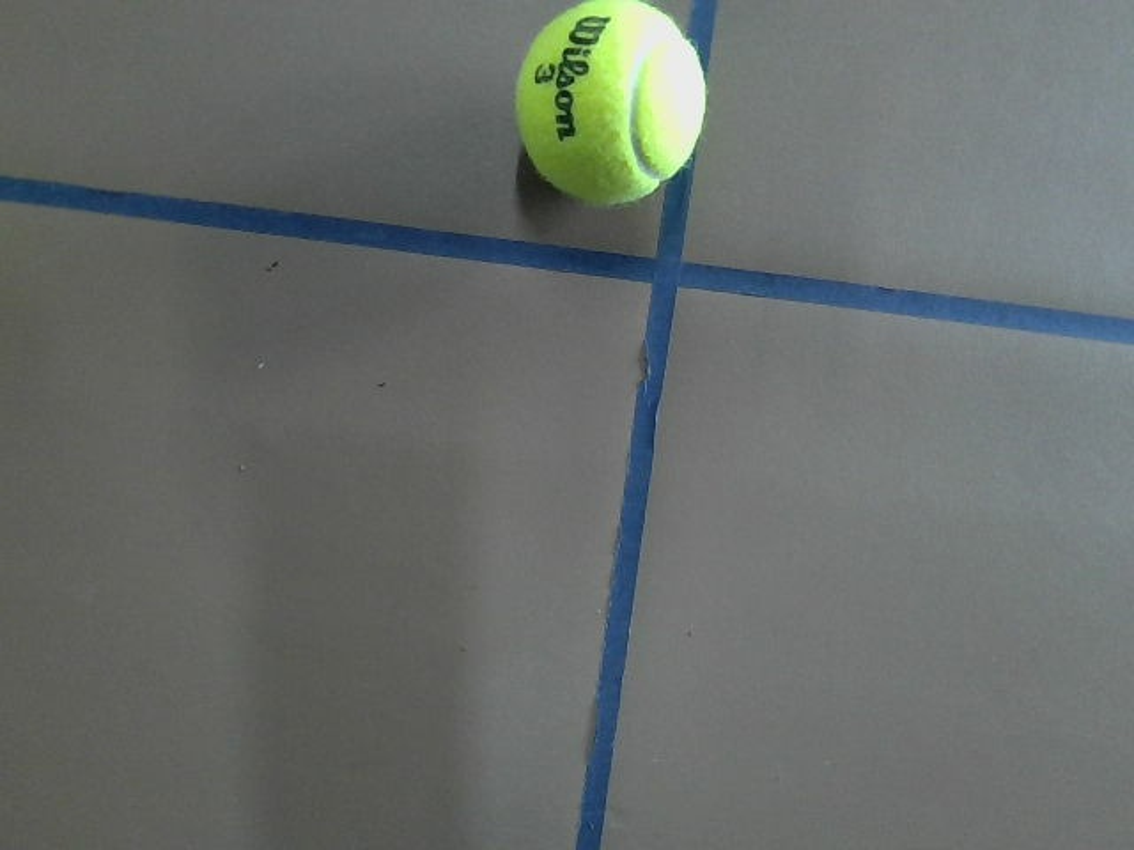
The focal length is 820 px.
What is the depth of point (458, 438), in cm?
33.7
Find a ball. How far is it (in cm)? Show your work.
Pixel: (612, 80)
Edges: (516, 102), (704, 102)
Size in pixels = 704 - 516 = 188 px
Physical size ≈ 6.4 cm
Depth = focal length × physical size / size in pixels = 820 × 6.4 / 188 = 27.9 cm
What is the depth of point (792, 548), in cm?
33.9
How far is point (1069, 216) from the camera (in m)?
0.330
